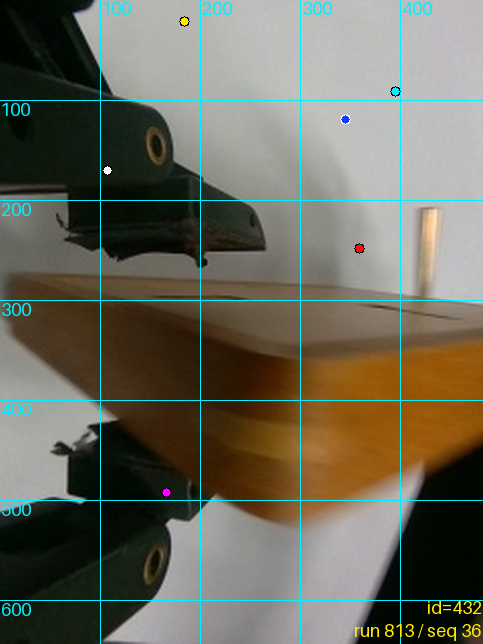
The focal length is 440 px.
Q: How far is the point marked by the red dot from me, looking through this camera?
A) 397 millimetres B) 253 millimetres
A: B
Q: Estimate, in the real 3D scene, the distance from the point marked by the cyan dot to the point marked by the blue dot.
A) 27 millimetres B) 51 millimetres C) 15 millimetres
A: B
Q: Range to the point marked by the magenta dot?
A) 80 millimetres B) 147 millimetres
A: A
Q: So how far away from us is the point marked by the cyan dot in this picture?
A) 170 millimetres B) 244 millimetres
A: B
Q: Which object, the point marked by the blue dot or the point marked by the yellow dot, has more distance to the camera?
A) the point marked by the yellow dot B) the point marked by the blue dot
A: B
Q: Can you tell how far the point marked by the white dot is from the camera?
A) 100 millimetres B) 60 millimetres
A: B
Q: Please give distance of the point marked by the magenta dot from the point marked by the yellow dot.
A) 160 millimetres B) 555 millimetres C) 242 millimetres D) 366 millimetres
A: A
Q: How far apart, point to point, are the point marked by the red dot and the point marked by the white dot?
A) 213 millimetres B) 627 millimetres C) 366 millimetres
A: A
